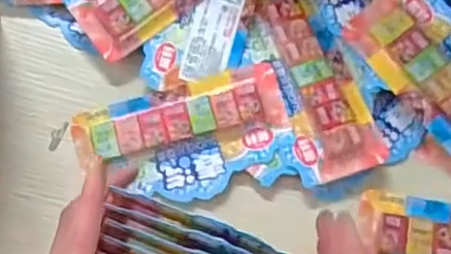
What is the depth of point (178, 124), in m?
0.41
